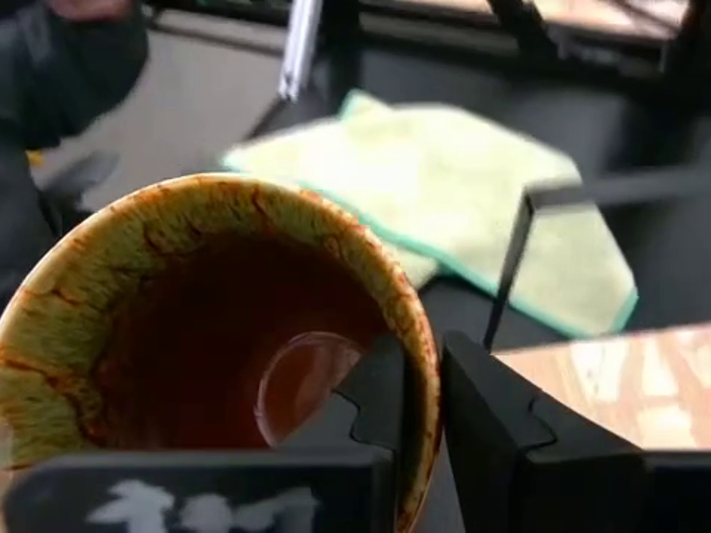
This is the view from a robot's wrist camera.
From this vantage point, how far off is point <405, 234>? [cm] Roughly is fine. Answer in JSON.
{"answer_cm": 35}
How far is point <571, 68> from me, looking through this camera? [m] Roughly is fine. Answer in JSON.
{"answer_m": 0.47}
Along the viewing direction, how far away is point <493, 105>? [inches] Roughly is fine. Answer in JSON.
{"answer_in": 18}
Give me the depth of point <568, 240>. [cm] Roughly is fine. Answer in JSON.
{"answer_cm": 33}
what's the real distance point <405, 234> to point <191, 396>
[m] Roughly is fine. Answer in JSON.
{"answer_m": 0.22}
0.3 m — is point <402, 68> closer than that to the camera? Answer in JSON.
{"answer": false}
